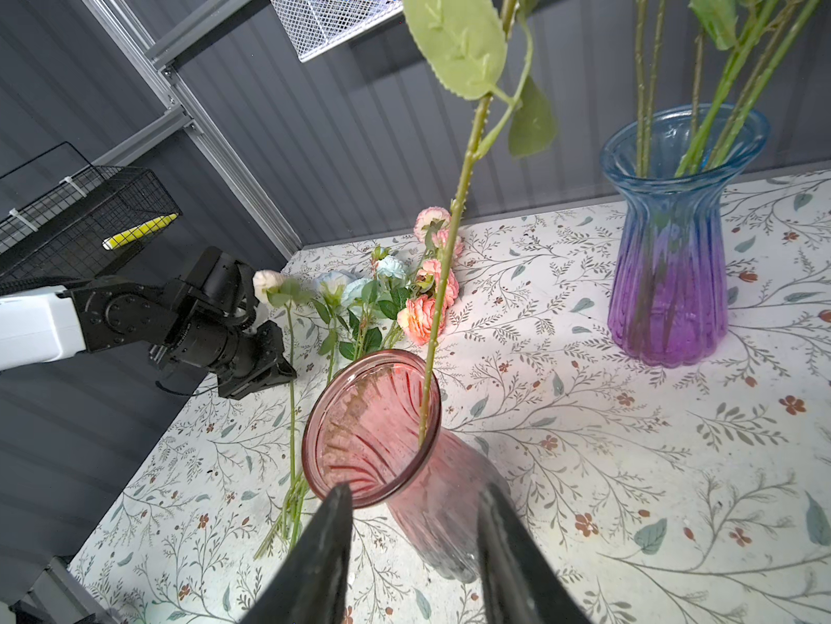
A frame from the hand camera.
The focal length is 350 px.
To help someone find the pink vase located at (362, 447), should I tell them to look right of the purple-blue vase located at (667, 321) in the image?
=> no
Would a gripper moving from the pink vase located at (362, 447) to the purple-blue vase located at (667, 321) need to go rightward in the frame?
=> yes
